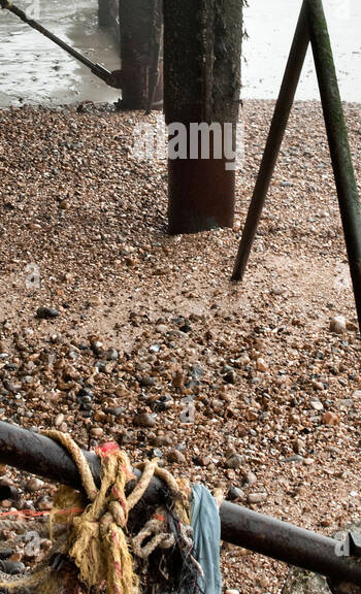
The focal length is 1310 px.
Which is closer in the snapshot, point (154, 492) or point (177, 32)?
point (154, 492)

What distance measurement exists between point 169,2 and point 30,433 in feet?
13.9

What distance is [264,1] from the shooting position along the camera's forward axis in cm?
1372

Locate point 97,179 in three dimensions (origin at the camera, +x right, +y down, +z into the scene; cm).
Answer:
(-45, -63, 701)

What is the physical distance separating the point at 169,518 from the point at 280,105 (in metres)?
2.10

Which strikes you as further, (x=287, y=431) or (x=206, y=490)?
(x=287, y=431)

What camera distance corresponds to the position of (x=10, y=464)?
6.86ft

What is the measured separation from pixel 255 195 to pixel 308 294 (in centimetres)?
92

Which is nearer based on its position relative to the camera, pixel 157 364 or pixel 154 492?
pixel 154 492

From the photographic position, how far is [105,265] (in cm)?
592

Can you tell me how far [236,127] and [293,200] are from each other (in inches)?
25.8

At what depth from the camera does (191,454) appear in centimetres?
432

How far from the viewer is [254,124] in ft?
27.1

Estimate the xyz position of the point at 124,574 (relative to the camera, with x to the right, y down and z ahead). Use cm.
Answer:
(-9, 43, 209)

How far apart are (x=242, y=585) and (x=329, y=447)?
893 millimetres

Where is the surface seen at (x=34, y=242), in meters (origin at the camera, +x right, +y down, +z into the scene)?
(-0.68, -0.25, 6.11)

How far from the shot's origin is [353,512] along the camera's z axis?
401 cm

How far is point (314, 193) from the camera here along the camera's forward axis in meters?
6.93

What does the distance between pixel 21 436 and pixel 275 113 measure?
2.27m

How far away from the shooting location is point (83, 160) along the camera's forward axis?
730 centimetres

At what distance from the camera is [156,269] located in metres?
5.87

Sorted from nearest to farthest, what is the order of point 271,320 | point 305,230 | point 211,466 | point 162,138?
point 211,466 → point 271,320 → point 305,230 → point 162,138

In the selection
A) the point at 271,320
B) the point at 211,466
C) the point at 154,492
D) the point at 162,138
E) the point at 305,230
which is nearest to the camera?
the point at 154,492
